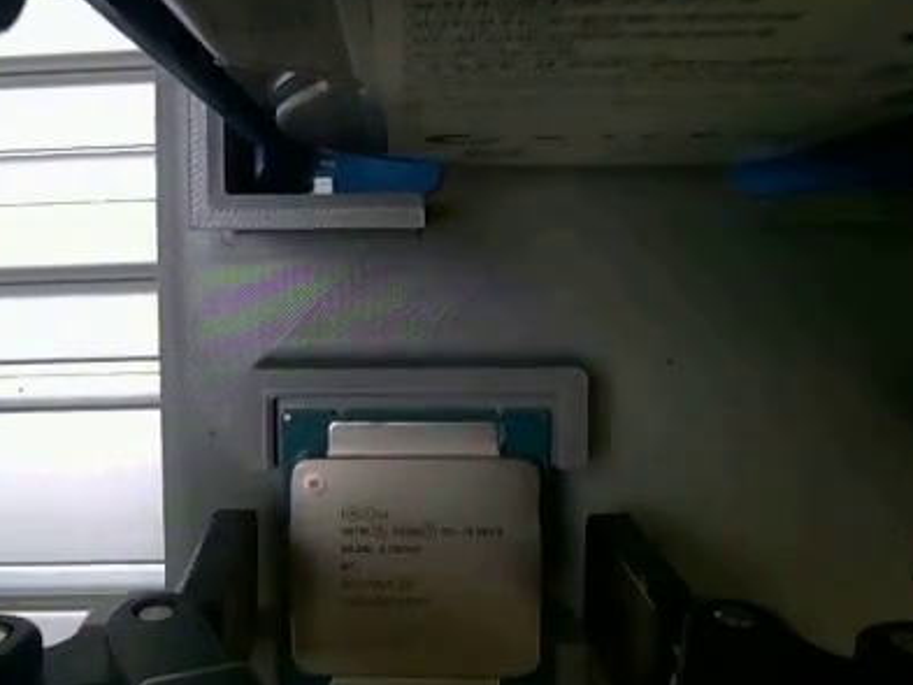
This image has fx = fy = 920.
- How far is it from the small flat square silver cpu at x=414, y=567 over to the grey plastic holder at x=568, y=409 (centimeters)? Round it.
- 4 cm
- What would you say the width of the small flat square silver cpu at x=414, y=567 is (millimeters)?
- 42 mm
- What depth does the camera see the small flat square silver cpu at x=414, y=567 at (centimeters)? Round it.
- 15 cm
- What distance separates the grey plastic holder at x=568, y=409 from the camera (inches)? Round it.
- 6 in
